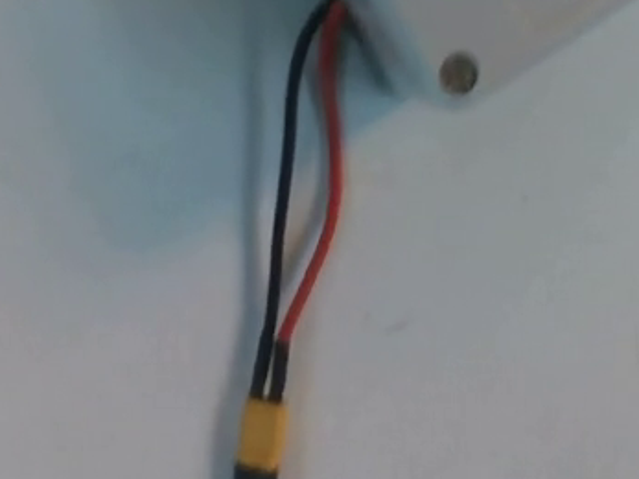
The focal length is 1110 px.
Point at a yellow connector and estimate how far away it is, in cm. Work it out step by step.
Location: (266, 420)
Endpoints: (257, 471), (268, 402)
Size in pixels = √((268 - 257)² + (471 - 402)²) = 70 px
Real size ≈ 1.6 cm
Distance from the camera = focal length · real size / size in pixels = 1110 · 1.6 / 70 = 25.4 cm
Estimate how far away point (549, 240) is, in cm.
27.5
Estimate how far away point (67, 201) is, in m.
0.258
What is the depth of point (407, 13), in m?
0.198
